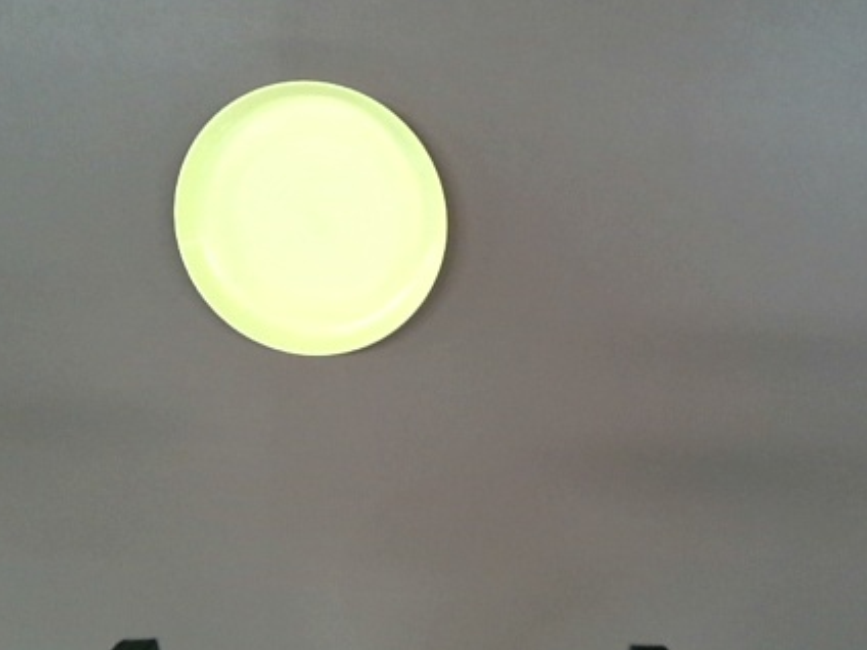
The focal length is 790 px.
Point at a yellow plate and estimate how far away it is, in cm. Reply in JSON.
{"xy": [311, 199], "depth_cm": 54.4}
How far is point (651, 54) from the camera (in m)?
0.520
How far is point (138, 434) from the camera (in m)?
0.597
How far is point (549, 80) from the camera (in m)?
0.525
